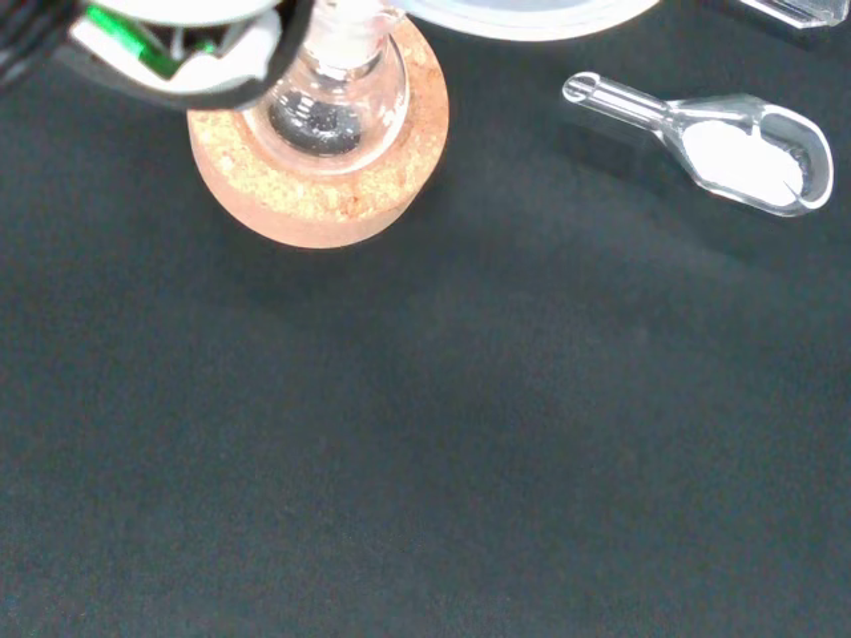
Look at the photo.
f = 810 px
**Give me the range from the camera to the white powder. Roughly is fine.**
30 centimetres

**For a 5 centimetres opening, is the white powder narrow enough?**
yep

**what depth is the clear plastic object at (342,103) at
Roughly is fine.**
23 centimetres

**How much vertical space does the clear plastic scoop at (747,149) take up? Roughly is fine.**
2 centimetres

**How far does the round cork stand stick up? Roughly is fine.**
3 centimetres

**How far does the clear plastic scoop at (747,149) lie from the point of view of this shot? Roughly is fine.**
30 centimetres

